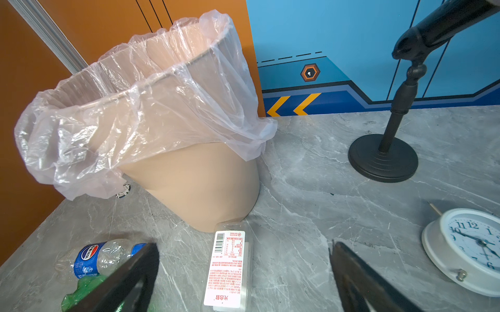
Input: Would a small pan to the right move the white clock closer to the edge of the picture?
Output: no
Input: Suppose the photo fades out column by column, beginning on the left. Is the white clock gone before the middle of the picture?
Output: no
